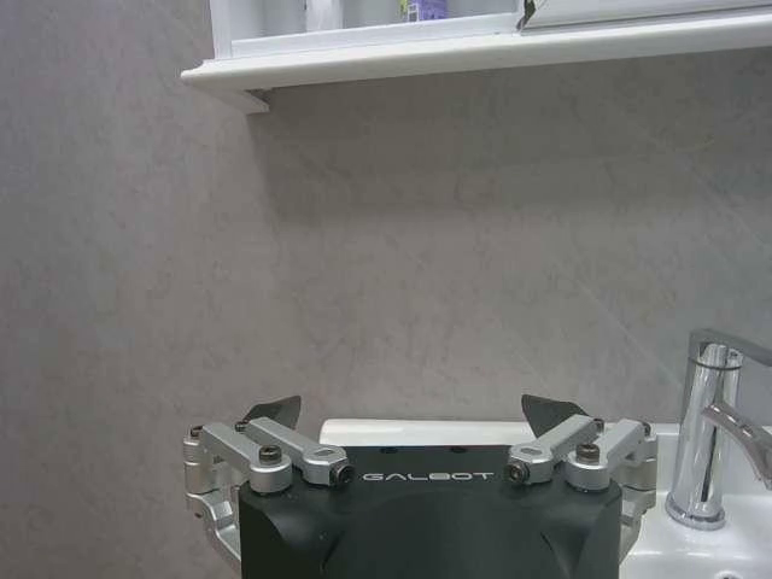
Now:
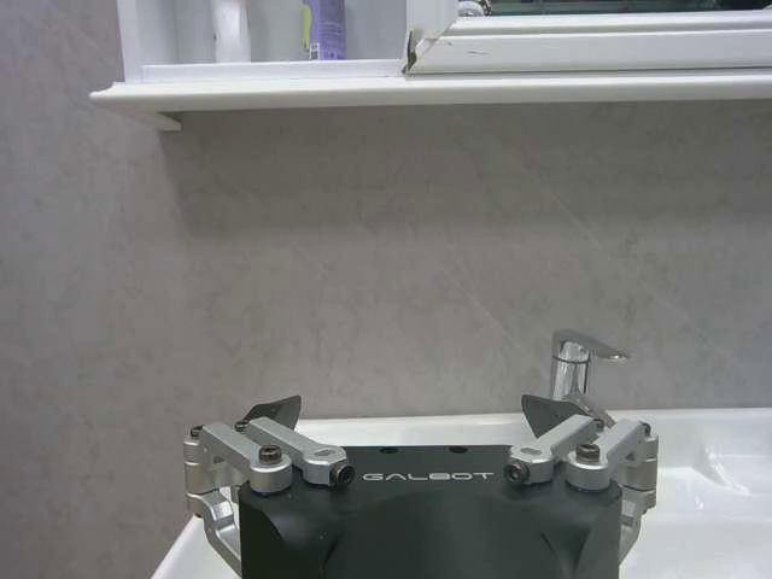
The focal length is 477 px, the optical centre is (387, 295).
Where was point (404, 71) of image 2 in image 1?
[519, 26]
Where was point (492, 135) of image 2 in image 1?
[615, 101]
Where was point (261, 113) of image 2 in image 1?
[352, 90]
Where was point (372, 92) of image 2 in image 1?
[482, 52]
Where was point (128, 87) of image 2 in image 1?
[218, 64]
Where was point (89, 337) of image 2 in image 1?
[180, 327]
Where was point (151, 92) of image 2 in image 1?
[241, 67]
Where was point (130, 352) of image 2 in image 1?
[219, 344]
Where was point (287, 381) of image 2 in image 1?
[377, 379]
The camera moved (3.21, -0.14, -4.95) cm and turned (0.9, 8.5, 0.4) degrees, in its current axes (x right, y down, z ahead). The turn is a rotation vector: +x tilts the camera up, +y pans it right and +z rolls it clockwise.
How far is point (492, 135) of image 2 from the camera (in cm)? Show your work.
In image 1: (615, 101)
Lens distortion: small
Without the rotation = (615, 101) rotated by (-0.9, -8.5, -0.4) degrees = (531, 119)
Parallax in x = 531 - 492 = 39 px
Pixels from centre = 531 - 387 = 144 px
Depth = (focal length * move right - pixels from centre * move ahead) / parallax = (477 * 3.21 - 144 * (-4.95)) / 39 = (1531.17 - (-712.8)) / 39 = 2243.97 / 39 = 57.5 cm
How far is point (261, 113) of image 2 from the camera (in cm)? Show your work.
In image 1: (352, 90)
Lens distortion: small
Without the rotation = (352, 90) rotated by (-0.9, -8.5, -0.4) degrees = (279, 95)
Parallax in x = 279 - 261 = 18 px
Pixels from centre = 279 - 387 = -108 px
Depth = (focal length * move right - pixels from centre * move ahead) / parallax = (477 * 3.21 - (-108) * (-4.95)) / 18 = (1531.17 - 534.6) / 18 = 996.57 / 18 = 55.4 cm
